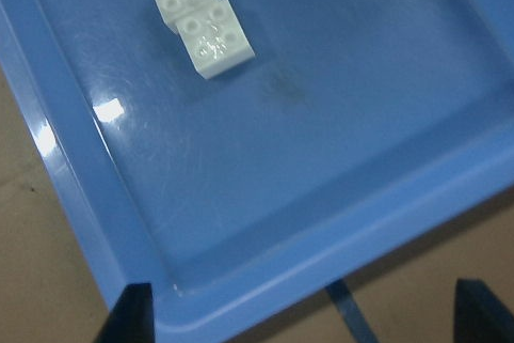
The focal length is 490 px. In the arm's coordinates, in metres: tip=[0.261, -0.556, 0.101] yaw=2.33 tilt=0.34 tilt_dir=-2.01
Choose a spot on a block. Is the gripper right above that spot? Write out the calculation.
Block: at (213, 37)
Where the gripper would land: (311, 274)
Error right in the picture ≈ -0.049 m
Error up in the picture ≈ 0.121 m
Picture right, in the arm's axes = (cos(yaw), sin(yaw)) = (cos(2.33), sin(2.33)) = (-0.688, 0.725)
Picture up, in the arm's axes = (-sin(yaw), cos(yaw)) = (-0.725, -0.688)
Move = error right * picture right + error up * picture up = -0.049 * (-0.688, 0.725) + 0.121 * (-0.725, -0.688) = (-0.054, -0.119) m
Goal = tip + move = (0.261, -0.556) + (-0.054, -0.119) = (0.207, -0.675) m
Distance to move = sqrt((-0.054)^2 + (-0.119)^2) = 0.131 m
Lined up (within 0.02 m)? 0.131 >= 0.02, so no
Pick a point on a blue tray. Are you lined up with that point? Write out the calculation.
Blue tray: at (424, 71)
Where the gripper would land: (311, 274)
Error right in the picture ≈ 0.064 m
Error up in the picture ≈ 0.102 m
Picture right, in the arm's axes = (cos(yaw), sin(yaw)) = (cos(2.33), sin(2.33)) = (-0.688, 0.725)
Picture up, in the arm's axes = (-sin(yaw), cos(yaw)) = (-0.725, -0.688)
Move = error right * picture right + error up * picture up = 0.064 * (-0.688, 0.725) + 0.102 * (-0.725, -0.688) = (-0.118, -0.024) m
Goal = tip + move = (0.261, -0.556) + (-0.118, -0.024) = (0.143, -0.580) m
Distance to move = sqrt((-0.118)^2 + (-0.024)^2) = 0.120 m
Lined up (within 0.02 m)? 0.120 >= 0.02, so no
